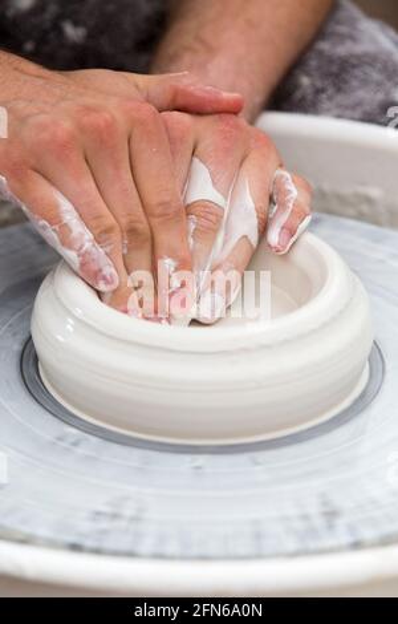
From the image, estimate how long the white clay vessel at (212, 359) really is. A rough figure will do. Around 20 cm long.
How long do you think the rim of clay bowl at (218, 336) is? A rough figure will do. Maybe 17 cm.
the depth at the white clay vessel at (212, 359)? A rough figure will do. 81 cm from the camera.
